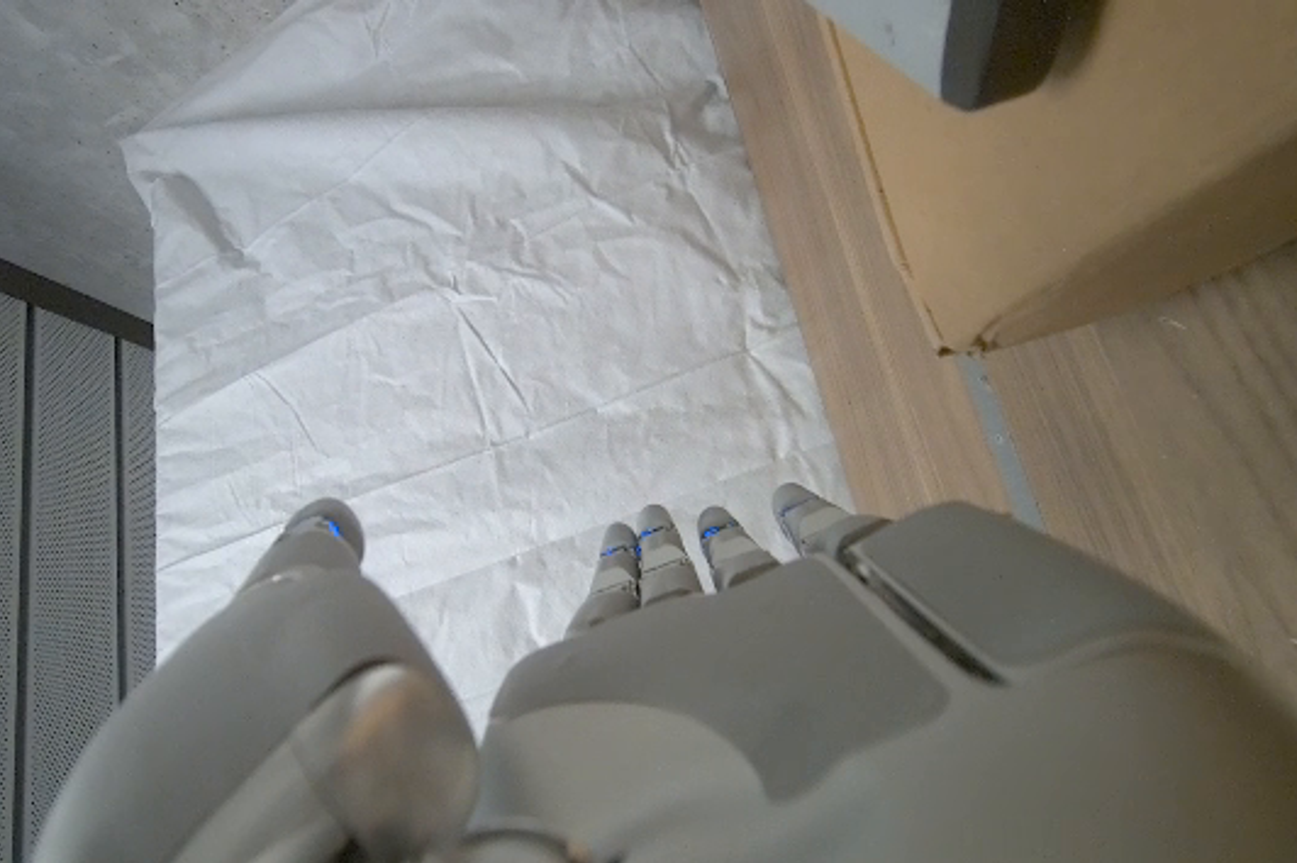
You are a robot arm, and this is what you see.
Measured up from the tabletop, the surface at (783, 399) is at 1.3 in.
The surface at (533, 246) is 9.9 in above the tabletop.
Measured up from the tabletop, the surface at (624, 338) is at 6.8 in.
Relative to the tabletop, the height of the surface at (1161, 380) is 0.0 in.
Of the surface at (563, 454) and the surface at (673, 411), the surface at (673, 411) is lower.
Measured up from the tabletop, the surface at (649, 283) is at 5.3 in.
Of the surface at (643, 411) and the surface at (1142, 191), the surface at (643, 411) is higher.
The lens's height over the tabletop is 5.7 in.
